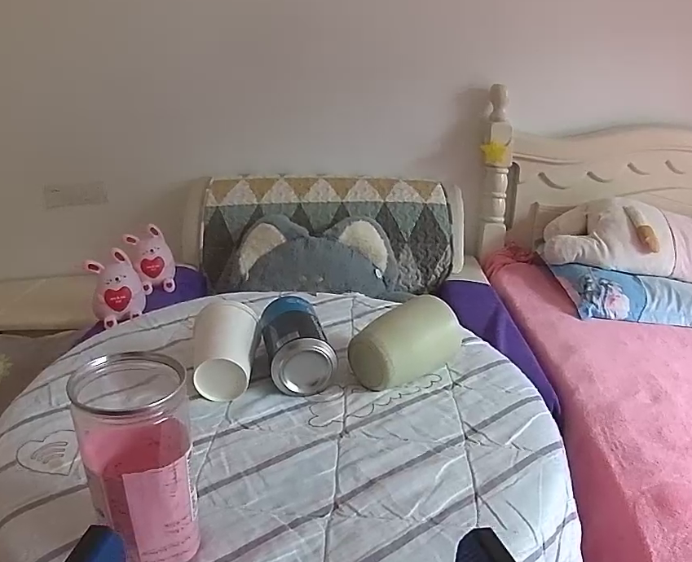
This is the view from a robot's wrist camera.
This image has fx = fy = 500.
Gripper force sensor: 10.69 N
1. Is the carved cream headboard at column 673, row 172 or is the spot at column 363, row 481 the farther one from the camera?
carved cream headboard
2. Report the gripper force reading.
10.69 N
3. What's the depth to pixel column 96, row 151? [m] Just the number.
1.47
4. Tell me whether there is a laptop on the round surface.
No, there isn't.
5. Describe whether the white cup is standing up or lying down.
The white cup is lying on its side.
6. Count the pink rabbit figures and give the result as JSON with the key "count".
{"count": 2}
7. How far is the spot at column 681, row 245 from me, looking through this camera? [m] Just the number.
1.20
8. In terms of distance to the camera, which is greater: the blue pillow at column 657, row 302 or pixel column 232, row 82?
pixel column 232, row 82
